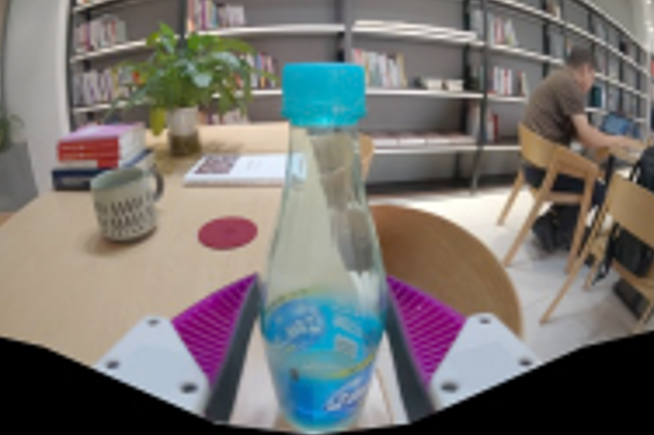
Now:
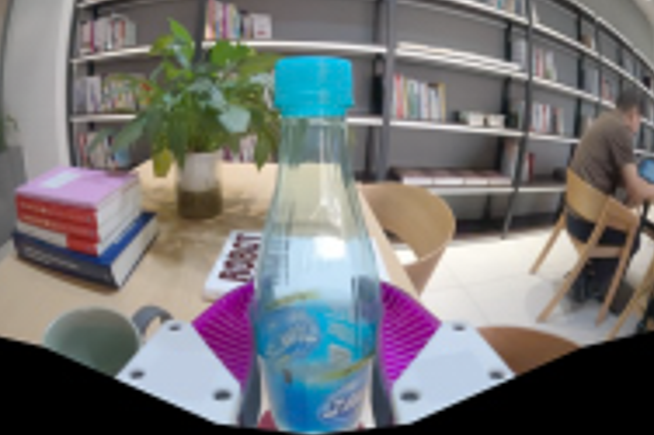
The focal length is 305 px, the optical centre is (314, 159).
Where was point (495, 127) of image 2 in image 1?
[454, 90]
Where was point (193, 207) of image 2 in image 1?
[180, 148]
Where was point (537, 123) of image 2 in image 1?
[499, 86]
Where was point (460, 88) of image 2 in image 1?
[419, 57]
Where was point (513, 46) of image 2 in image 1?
[471, 17]
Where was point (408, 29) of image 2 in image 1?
[366, 8]
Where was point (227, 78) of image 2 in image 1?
[201, 56]
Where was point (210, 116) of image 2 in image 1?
[188, 80]
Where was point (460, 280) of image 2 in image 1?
hidden
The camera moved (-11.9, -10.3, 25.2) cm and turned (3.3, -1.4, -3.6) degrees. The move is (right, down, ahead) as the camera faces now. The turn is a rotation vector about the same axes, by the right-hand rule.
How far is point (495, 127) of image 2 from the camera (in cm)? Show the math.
Same point in image 1: (454, 90)
Lens distortion: too large to triangulate
Depth by eye ≈ 181.6 cm
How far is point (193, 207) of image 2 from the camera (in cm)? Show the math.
Same point in image 1: (180, 148)
Lens distortion: too large to triangulate
Depth by eye ≈ 54.9 cm
